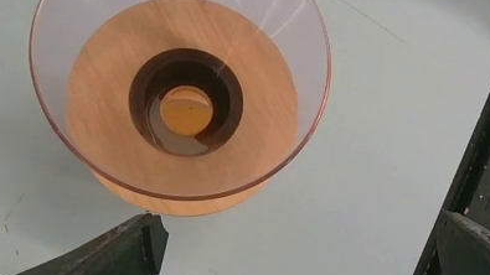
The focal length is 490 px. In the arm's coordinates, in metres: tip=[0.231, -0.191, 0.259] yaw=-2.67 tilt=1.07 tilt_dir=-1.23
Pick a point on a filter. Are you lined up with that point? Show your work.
Filter: at (180, 55)
Spot straight below the gripper: (230, 242)
Gap right in the image ≈ -0.039 m
Gap up in the image ≈ 0.099 m
Image right, in the arm's axes = (cos(yaw), sin(yaw)) = (cos(-2.67), sin(-2.67)) = (-0.891, -0.454)
Image up, in the arm's axes = (-sin(yaw), cos(yaw)) = (0.454, -0.891)
Move = gap right · image right + gap up · image up = -0.039 · (-0.891, -0.454) + 0.099 · (0.454, -0.891) = (0.080, -0.071) m
Target = tip + move = (0.231, -0.191) + (0.080, -0.071) = (0.311, -0.262) m
Distance to move = √(0.080² + (-0.071)²) = 0.107 m
Lined up (within 0.02 m)? 0.107 ≥ 0.02, so no
